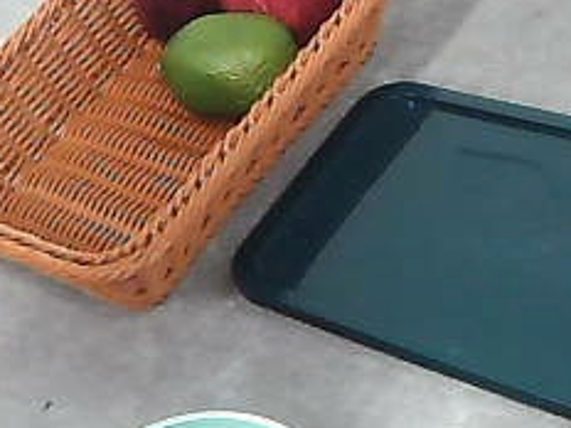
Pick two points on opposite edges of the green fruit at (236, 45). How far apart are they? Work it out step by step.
Physical span ≈ 6.2 cm
Edges: (182, 100), (267, 15)
Apparent span = √((267 − 182)² + (100 − 15)²) = 120 px
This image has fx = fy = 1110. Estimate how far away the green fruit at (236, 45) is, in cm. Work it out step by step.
Depth = focal length × physical span / apparent span = 1110 × 6.2 / 120 = 57.4 cm
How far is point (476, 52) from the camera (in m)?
0.610
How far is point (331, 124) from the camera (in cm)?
61.0
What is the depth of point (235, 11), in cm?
61.5
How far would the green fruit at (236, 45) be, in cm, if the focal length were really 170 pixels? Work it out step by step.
Depth = focal length × physical span / apparent span = 170 × 6.2 / 120 = 8.8 cm
